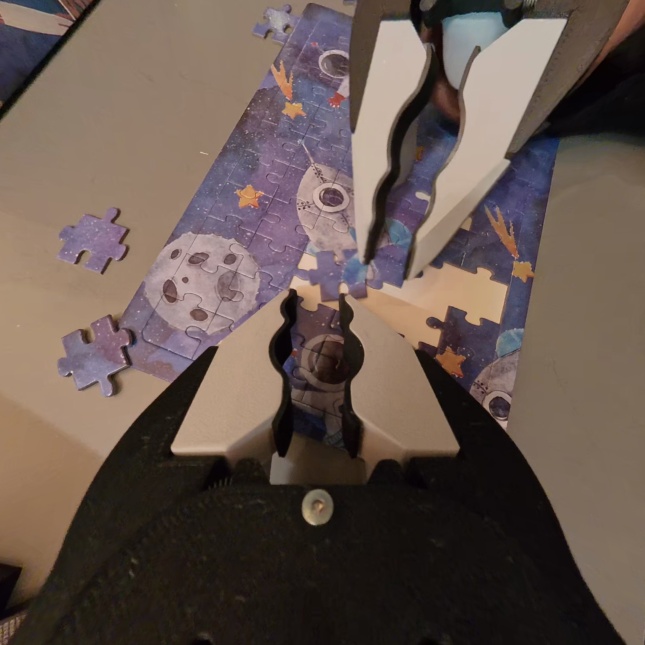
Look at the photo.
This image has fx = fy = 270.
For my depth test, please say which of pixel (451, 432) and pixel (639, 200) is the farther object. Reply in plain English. Pixel (639, 200).
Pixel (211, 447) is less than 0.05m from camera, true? Nope.
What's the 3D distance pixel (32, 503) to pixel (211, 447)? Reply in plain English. roughly 0.133m
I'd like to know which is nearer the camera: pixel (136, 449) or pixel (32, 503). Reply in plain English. Pixel (136, 449) sits closer.
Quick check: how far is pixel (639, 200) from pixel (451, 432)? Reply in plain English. About 0.251m apart.
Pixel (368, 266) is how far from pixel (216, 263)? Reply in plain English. 0.089m
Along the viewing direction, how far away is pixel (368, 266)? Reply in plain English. It's 0.163m away.
